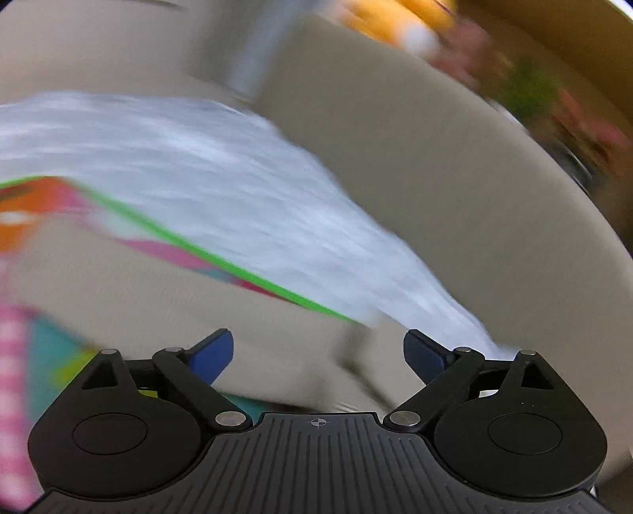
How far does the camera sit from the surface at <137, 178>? About 29.4 cm
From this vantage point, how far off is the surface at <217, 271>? About 26.8 cm
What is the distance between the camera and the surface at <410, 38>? About 60.3 cm
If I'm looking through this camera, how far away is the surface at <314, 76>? About 57.7 cm
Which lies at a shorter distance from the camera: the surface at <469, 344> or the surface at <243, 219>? The surface at <243, 219>
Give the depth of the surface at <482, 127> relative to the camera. About 42.4 cm
